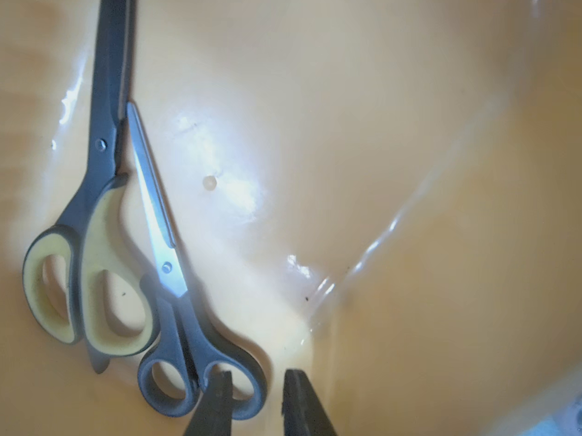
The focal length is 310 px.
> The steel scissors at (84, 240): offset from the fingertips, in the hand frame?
Left 8.2 cm, up 0.9 cm, forward 5.6 cm.
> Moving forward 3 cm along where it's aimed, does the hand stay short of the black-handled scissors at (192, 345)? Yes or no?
Yes.
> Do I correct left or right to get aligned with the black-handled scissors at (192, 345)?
Left.
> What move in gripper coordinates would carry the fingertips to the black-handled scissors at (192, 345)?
Left 3.4 cm, down 3.8 cm, forward 4.2 cm.
